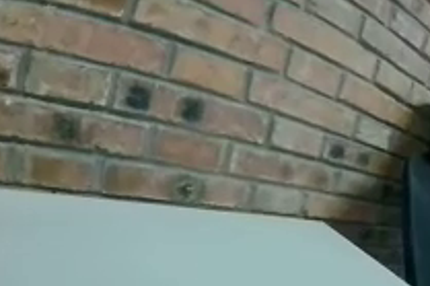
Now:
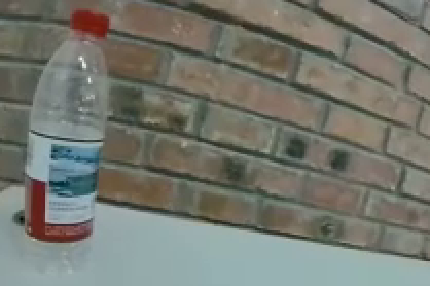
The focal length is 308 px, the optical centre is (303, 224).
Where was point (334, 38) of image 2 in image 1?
out of view
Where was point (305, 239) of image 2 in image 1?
[160, 203]
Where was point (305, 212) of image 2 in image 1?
[157, 172]
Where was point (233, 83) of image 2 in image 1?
[60, 26]
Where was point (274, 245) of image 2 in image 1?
[118, 211]
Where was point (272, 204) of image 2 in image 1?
[116, 165]
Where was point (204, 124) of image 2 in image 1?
[29, 76]
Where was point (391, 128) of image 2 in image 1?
[253, 72]
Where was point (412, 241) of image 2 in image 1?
[289, 199]
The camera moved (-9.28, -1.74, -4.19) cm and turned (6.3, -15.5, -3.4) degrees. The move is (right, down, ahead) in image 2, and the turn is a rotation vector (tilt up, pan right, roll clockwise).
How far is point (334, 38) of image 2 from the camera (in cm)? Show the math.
In image 1: out of view, so can't triangulate
Depth by eye ≈ 43.4 cm
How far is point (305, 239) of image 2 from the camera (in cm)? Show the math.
In image 1: (160, 203)
Lens distortion: too large to triangulate
Depth by eye ≈ 54.1 cm
